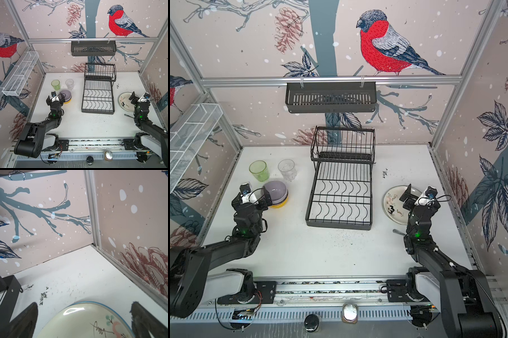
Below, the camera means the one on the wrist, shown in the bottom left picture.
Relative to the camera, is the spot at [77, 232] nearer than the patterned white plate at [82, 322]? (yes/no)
no

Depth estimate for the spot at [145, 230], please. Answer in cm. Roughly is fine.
27

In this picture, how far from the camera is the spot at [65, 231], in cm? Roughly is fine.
53

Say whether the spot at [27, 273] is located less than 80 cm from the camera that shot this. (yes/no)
yes

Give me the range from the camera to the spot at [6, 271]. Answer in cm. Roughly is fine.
49

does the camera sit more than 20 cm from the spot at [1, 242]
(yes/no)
yes

